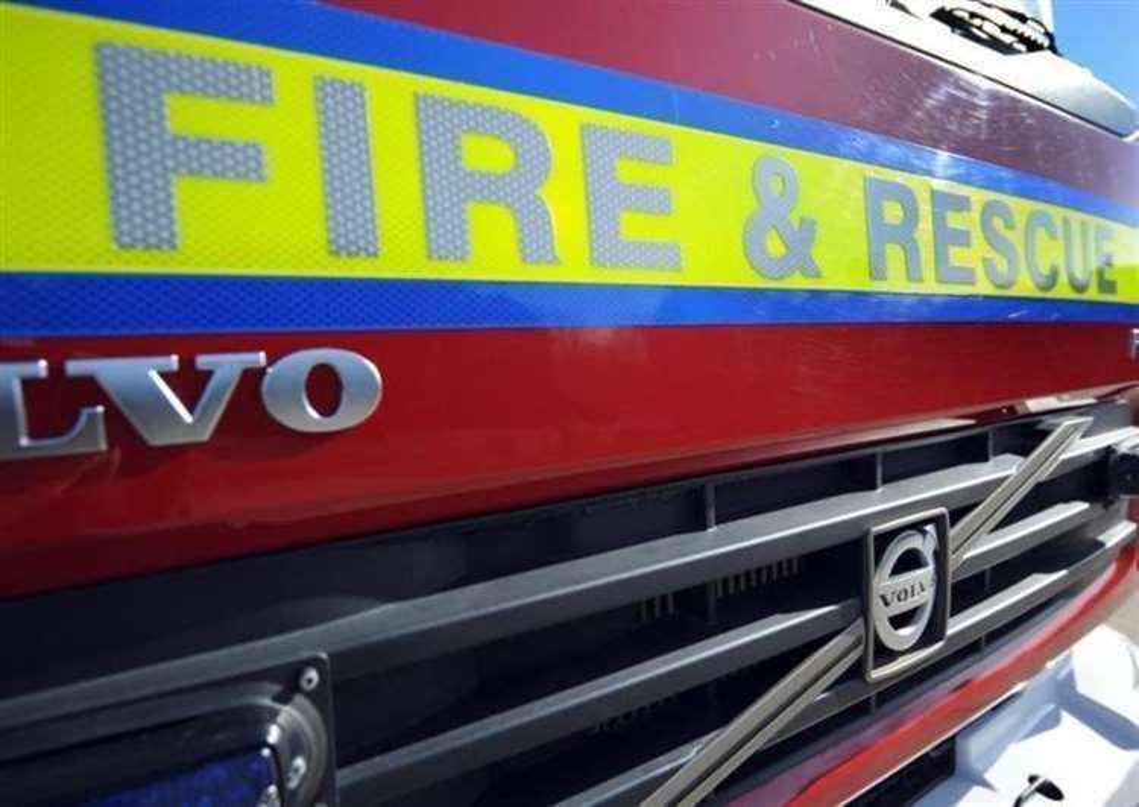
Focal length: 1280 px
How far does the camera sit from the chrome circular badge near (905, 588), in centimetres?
108.6 centimetres
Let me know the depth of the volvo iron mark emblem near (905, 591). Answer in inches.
42.8 inches
